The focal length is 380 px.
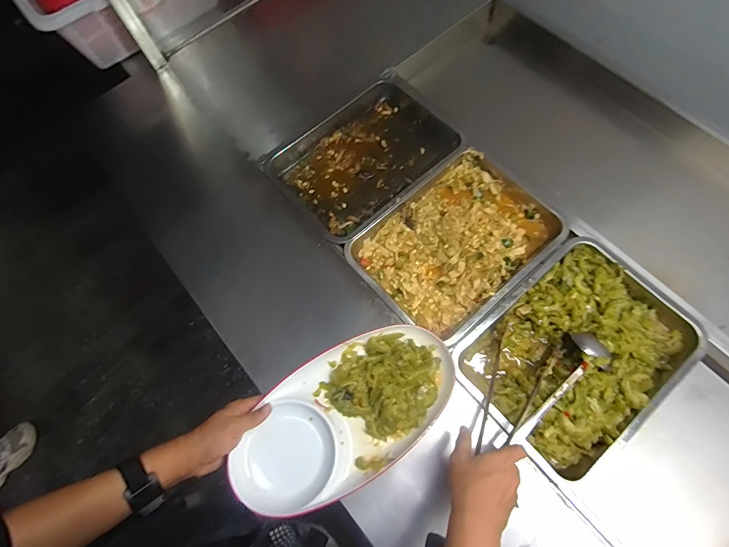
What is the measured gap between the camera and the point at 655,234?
0.843 metres

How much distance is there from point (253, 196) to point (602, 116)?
882mm

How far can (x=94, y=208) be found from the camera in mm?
1649

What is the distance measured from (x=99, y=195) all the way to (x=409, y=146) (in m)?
1.495

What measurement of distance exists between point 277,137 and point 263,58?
35.9 cm

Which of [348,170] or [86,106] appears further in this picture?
[86,106]

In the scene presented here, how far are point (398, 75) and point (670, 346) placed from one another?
2.492 ft

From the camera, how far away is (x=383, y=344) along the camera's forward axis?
602mm

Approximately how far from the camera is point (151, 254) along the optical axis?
5.181 feet

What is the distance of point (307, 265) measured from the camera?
0.718 meters

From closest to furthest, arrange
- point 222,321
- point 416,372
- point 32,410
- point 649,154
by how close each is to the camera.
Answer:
point 416,372, point 222,321, point 649,154, point 32,410

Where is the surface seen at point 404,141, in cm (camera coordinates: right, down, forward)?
(8.8, -28.8, 83.7)

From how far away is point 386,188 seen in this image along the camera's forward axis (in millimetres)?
789

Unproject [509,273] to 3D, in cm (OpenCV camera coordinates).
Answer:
(25.9, -0.1, 68.5)

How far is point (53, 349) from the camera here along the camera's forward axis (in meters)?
1.431

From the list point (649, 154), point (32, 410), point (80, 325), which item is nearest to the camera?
point (649, 154)

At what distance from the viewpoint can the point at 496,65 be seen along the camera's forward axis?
101.3 centimetres

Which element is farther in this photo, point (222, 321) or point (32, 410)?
point (32, 410)

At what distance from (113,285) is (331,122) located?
1245 millimetres

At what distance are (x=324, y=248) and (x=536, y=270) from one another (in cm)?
38.1

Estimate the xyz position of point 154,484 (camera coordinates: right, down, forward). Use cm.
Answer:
(-25.1, 25.2, 45.8)

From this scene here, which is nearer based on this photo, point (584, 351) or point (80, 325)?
point (584, 351)

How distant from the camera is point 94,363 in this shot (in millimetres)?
1422
